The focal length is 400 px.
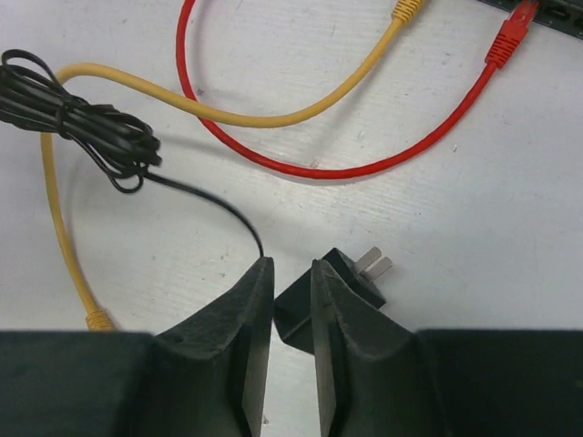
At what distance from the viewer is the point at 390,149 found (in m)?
0.231

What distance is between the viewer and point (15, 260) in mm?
292

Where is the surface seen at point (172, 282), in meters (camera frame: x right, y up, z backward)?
(-0.077, -0.042, -0.259)

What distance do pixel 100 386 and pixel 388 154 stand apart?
21.9cm

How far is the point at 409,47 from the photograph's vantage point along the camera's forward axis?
234 mm

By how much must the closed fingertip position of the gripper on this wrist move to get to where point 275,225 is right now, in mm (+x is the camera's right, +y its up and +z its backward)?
(-10, 14, -95)

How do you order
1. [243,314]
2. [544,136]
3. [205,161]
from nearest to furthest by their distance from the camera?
[243,314]
[544,136]
[205,161]

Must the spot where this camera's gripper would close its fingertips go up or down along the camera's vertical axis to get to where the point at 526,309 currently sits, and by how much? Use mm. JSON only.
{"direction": "down", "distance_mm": 30}

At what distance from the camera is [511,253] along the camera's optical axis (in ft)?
0.689

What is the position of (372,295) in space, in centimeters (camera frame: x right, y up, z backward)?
(4.4, -4.2, -21.4)

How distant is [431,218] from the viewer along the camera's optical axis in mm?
222

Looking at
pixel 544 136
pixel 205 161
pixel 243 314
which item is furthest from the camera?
pixel 205 161

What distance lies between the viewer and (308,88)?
9.73 inches

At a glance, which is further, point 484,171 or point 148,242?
point 148,242

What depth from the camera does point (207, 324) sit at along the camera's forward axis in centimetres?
8.4

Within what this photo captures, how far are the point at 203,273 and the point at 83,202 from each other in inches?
4.18

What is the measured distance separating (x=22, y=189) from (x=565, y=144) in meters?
0.360

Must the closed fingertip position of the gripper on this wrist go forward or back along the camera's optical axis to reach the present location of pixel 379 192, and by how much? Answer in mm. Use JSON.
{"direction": "forward", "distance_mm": 81}

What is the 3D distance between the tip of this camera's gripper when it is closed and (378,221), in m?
0.096

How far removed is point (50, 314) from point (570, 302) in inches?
12.84

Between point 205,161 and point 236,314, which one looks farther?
point 205,161

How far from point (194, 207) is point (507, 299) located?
19.3 centimetres

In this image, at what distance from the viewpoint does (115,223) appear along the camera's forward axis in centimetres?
27.3

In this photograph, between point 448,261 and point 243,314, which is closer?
point 243,314

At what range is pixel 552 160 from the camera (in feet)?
0.686

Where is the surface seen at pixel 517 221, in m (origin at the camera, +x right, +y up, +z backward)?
(0.123, -0.002, -0.211)

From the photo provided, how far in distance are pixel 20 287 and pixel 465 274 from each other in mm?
303
